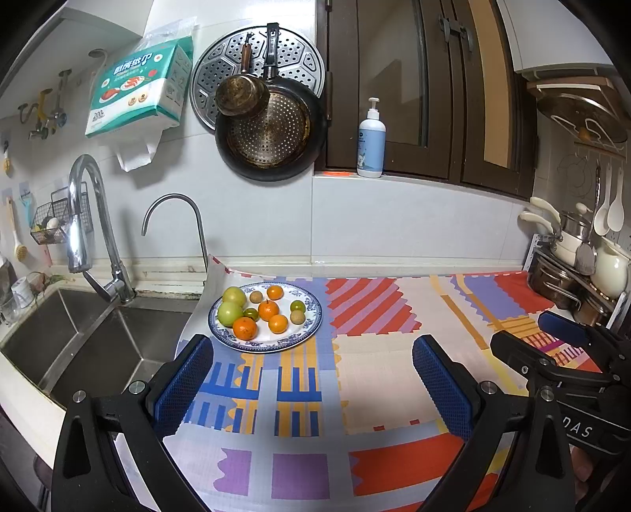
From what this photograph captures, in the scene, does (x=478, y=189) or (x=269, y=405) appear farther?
(x=478, y=189)

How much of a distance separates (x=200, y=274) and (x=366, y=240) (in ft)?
1.364

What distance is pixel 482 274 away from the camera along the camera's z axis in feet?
1.930

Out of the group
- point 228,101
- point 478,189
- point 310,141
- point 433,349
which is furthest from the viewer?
point 478,189

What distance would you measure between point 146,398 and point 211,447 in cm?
24.2

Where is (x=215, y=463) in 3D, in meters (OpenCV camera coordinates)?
(-0.112, 0.227, 0.194)

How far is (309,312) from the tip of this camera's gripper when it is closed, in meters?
0.336

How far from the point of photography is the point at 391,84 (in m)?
0.457

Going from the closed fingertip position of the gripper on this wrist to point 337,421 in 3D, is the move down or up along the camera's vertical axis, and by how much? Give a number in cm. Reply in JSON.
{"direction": "down", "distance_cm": 16.1}

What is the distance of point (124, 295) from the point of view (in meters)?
0.489

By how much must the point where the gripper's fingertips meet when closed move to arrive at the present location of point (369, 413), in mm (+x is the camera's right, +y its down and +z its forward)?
(75, 158, 140)

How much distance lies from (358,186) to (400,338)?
0.323 meters

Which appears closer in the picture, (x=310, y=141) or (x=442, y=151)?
(x=310, y=141)

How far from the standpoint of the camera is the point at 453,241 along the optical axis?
562 millimetres

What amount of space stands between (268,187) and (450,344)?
483 millimetres

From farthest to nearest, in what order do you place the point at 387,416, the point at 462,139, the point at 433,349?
the point at 462,139 → the point at 387,416 → the point at 433,349

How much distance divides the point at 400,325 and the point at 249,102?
1.625ft

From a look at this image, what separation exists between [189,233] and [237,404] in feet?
1.383

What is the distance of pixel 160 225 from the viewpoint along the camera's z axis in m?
0.521

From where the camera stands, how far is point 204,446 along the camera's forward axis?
21.3 cm

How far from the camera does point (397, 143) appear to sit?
1.690 ft

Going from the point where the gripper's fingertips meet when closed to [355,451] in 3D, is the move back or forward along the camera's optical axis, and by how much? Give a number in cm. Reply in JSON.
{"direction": "forward", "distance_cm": 9.1}

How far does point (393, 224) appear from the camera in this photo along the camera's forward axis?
540 mm

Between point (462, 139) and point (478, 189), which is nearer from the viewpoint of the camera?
point (462, 139)

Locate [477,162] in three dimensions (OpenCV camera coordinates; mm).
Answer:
(469, -299, 520)

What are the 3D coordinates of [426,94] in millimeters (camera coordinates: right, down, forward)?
(295, -448, 454)

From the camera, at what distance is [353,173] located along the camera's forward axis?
53.3 cm
